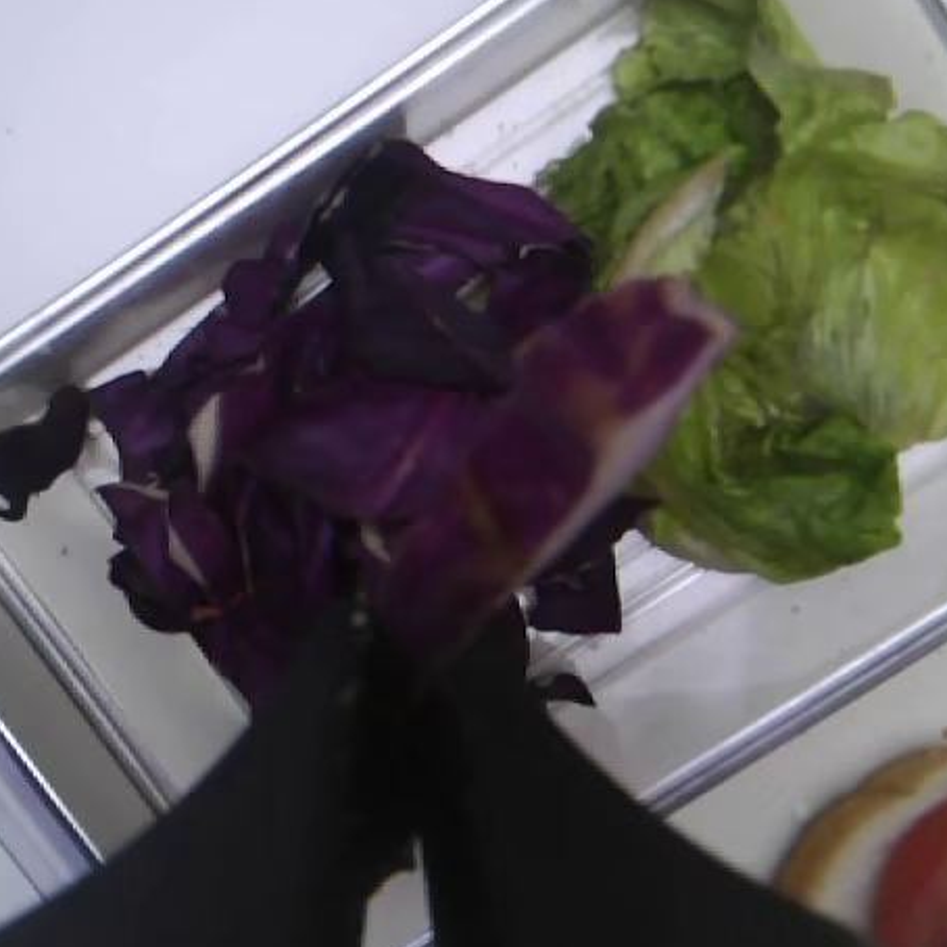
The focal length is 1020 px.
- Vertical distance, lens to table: 0.220 m
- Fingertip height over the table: 0.103 m
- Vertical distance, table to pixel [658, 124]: 0.018 m
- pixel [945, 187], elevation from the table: 0.020 m
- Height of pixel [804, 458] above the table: 0.019 m
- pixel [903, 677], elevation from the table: 0.000 m
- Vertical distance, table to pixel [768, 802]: 0.000 m
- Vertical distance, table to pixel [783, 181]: 0.026 m
